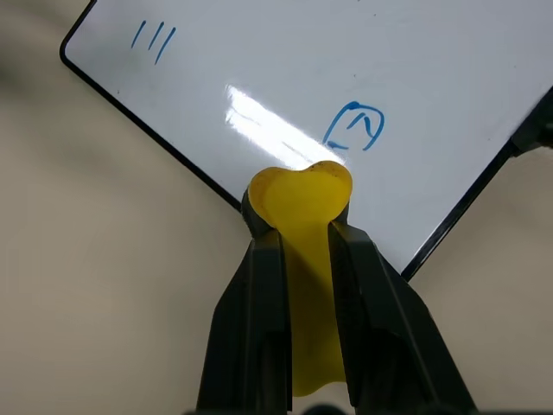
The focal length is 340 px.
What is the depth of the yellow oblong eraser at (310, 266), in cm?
9.7
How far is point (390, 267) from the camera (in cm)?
7.2
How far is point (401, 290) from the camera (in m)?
0.067
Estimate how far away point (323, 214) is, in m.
0.103
